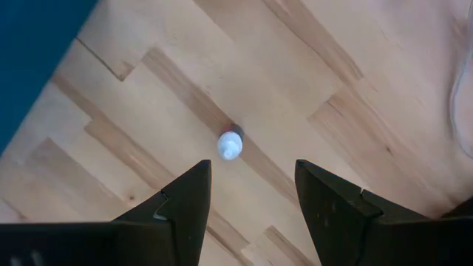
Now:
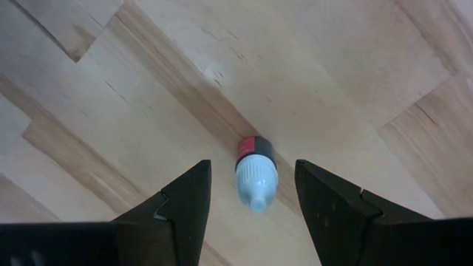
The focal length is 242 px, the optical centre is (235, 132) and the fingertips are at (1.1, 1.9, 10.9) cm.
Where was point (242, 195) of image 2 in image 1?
[218, 152]
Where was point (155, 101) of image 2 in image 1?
[171, 105]
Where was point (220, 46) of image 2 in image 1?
[208, 70]
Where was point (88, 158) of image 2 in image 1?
[126, 142]
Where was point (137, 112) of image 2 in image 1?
[159, 112]
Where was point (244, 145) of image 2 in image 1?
[224, 129]
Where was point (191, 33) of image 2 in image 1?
[191, 64]
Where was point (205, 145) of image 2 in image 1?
[200, 130]
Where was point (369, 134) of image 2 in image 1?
[302, 121]
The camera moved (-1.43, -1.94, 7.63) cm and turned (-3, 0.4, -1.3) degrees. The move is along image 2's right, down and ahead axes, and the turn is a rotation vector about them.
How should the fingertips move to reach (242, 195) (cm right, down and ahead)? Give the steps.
Same point in image 1: (218, 152)
Lens distortion: small
Corrected for the turn = (218, 152) rotated by (3, -0.4, 1.3) degrees = (216, 139)
Parallax in y = 139 - 195 = -56 px
Pixels from centre = 139 - 132 = 7 px
Depth = (focal length * move down - pixels from centre * move ahead) / parallax = (242 * (-1.94) - 7 * 7.63) / (-56) = (-469.48 - 53.41) / (-56) = -522.89 / (-56) = 9.3 cm
Right of the camera = (x - centre x) * depth / focal length = (242 - 235) * 9.3 / 242 = 0.3 cm
Down from the camera = (y - centre y) * depth / focal length = (195 - 132) * 9.3 / 242 = 2.4 cm
From the fingertips = (right, down, depth) - fingertips = (0.3, 2.4, 9.3) - (1.1, 1.9, 10.9) = (-0.8, 0.5, -1.6) cm
Between the fingers? yes
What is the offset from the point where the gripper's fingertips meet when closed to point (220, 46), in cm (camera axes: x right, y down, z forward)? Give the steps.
Same point in image 1: (208, 70)
Lens distortion: small, but the point shifts too little to triangulate reliably
Estimated depth ≈ 11.3 cm
Right of the camera = (x - centre x) * depth / focal length = (220 - 235) * 11.3 / 242 = -0.7 cm
Down from the camera = (y - centre y) * depth / focal length = (46 - 132) * 11.3 / 242 = -4.0 cm
From the fingertips = (right, down, depth) - fingertips = (-0.7, -4.0, 11.3) - (1.1, 1.9, 10.9) = (-1.8, -5.9, 0.4) cm
Between the fingers? no
